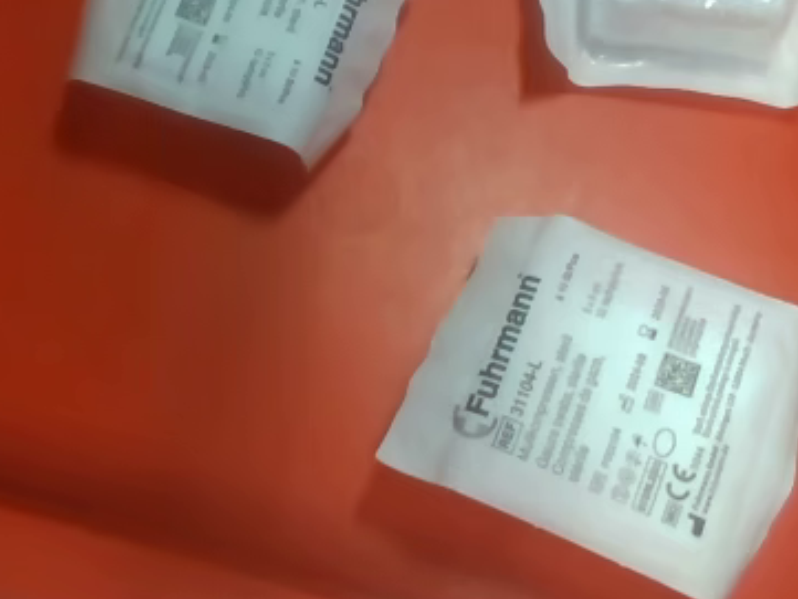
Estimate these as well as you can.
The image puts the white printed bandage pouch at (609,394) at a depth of 0.302 m.
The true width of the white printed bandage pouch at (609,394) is 0.083 m.
